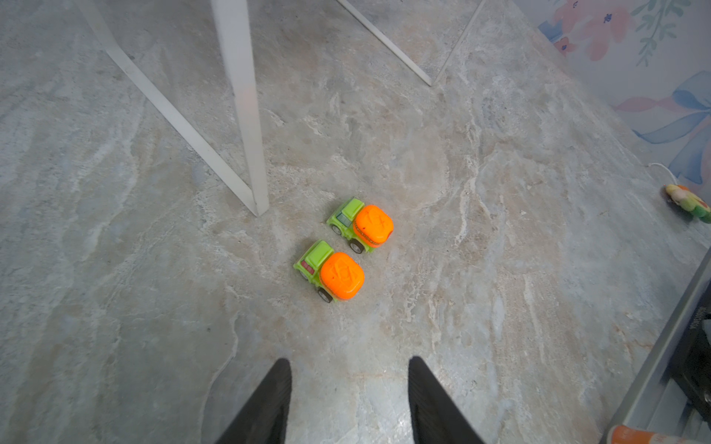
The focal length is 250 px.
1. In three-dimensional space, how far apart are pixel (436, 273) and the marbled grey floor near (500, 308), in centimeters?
7.2
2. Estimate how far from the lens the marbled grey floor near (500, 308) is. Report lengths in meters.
0.239
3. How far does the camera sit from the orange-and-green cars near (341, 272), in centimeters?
17.1
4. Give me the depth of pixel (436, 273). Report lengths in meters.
0.234
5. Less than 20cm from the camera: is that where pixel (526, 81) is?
no
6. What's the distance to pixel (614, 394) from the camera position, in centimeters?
23.7
